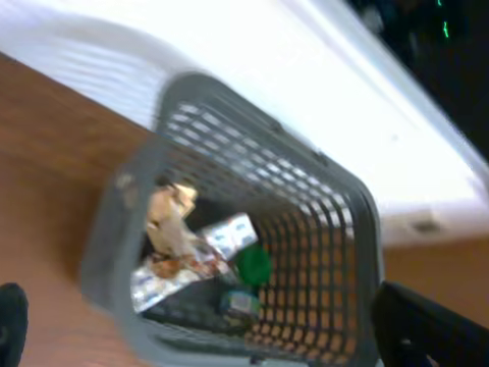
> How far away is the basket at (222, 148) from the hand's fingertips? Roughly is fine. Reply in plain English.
The Euclidean distance from the gripper fingertips to the basket at (222, 148) is 406 mm.
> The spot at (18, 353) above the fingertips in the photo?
No.
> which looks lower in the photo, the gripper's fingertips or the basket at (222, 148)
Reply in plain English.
In the photo, the gripper's fingertips appear lower than the basket at (222, 148).
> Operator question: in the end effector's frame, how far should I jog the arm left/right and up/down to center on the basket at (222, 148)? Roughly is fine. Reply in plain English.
The sideways and vertical offset from the gripper's axis to the basket at (222, 148) is 14 mm right and 96 mm down.
